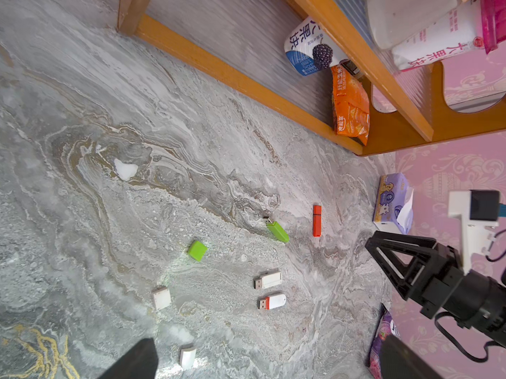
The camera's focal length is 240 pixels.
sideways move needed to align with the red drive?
Right: 88 mm
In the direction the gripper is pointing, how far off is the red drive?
Approx. 343 mm
